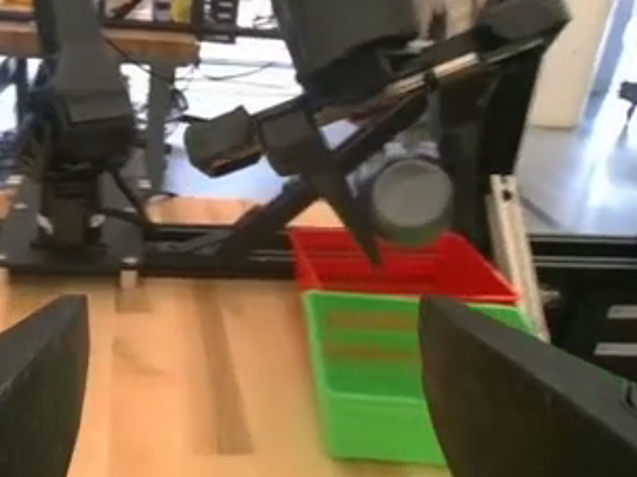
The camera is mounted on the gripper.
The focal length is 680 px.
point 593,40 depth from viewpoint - 411 cm.
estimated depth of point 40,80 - 50 cm.
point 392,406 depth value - 40 cm.
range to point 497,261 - 61 cm.
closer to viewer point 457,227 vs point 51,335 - Point 51,335.
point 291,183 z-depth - 59 cm.
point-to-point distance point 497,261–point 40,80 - 41 cm.
